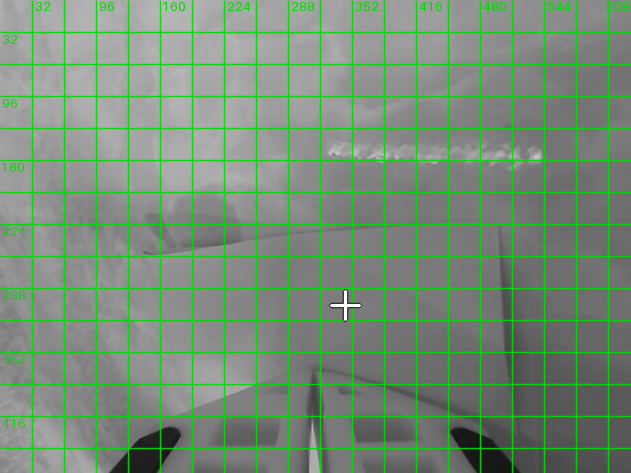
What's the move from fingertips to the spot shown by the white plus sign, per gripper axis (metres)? About 0.005 m right, 0.025 m up and 0.002 m back.
